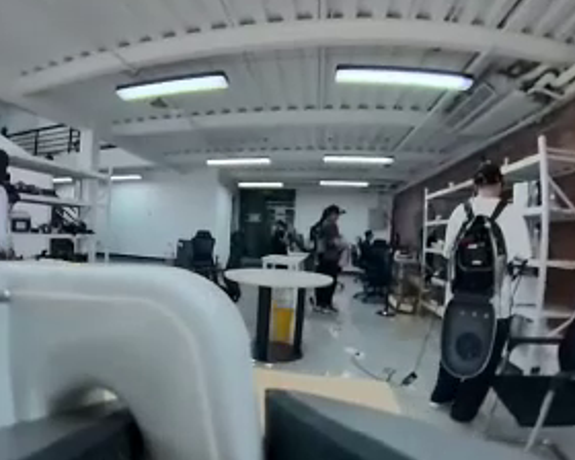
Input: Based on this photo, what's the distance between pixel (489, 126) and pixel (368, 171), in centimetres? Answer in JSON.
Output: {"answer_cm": 201.7}
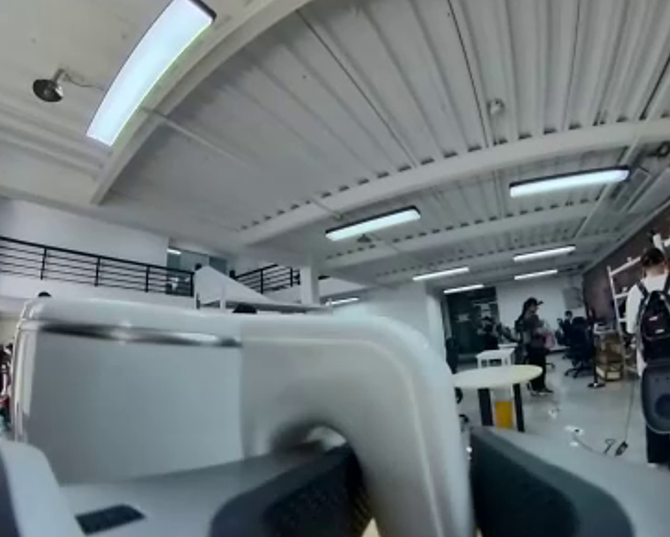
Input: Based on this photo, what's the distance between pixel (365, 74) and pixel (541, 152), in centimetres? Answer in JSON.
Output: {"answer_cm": 164.7}
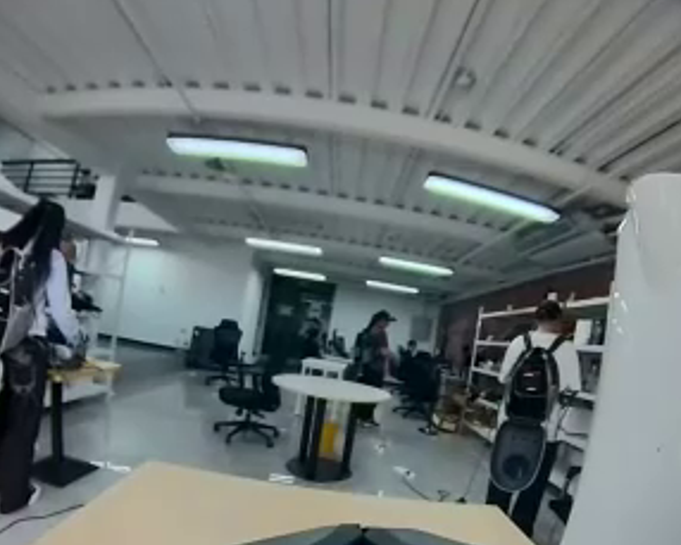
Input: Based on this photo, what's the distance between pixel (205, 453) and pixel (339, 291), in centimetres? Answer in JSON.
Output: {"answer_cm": 345.6}
